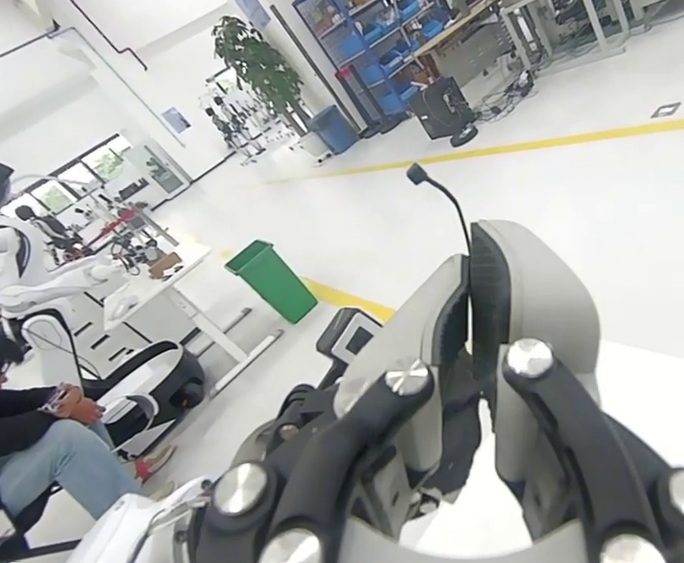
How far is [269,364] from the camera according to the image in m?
2.67

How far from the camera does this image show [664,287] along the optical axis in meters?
1.24

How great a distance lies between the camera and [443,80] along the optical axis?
3.58 meters

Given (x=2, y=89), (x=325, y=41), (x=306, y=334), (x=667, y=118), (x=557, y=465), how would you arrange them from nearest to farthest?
(x=557, y=465), (x=667, y=118), (x=306, y=334), (x=325, y=41), (x=2, y=89)

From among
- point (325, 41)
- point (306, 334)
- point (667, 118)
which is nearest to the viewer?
point (667, 118)

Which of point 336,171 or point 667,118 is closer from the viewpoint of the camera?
point 667,118

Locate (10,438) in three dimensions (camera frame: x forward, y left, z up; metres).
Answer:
(1.951, 1.060, -0.517)

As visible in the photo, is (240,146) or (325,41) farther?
(240,146)

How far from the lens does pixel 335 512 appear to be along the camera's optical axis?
0.07 metres

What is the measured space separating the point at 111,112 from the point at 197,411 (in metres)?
5.56

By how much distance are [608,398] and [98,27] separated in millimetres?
7795

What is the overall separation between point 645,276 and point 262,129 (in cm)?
604.0

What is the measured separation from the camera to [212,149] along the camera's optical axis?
7.23m

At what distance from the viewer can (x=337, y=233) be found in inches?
142.04

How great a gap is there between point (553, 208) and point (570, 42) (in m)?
2.60

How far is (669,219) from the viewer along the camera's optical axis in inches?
56.02

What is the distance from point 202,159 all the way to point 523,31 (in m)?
5.01

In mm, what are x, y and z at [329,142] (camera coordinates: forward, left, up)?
(5629, 96, 1716)

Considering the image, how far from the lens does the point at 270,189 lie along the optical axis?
596.8cm

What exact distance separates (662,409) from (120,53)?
25.413 feet

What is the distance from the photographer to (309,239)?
13.002ft

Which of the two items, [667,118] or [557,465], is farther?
[667,118]

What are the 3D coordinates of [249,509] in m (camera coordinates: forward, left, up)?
(0.077, 0.012, -0.034)
